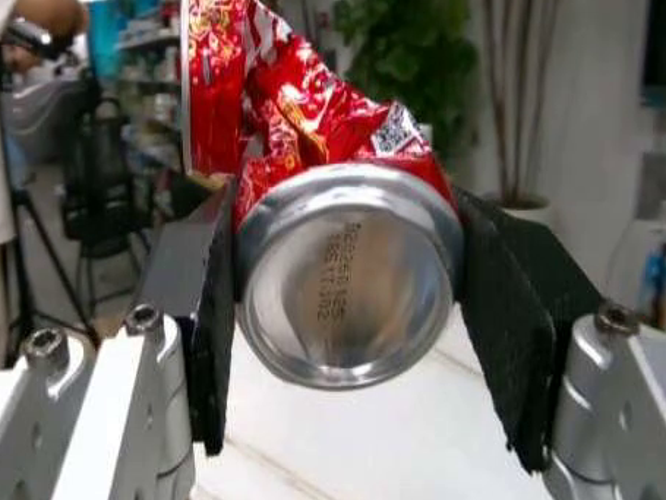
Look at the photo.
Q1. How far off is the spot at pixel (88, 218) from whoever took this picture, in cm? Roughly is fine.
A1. 303 centimeters.

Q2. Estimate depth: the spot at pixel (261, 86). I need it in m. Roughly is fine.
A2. 0.13 meters.

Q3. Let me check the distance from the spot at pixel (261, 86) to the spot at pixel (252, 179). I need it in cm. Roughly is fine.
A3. 3 centimeters.

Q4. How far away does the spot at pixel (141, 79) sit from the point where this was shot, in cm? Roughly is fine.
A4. 366 centimeters.

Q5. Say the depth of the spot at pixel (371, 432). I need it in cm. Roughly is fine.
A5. 67 centimeters.

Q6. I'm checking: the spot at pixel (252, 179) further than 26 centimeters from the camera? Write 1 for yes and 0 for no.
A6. 0

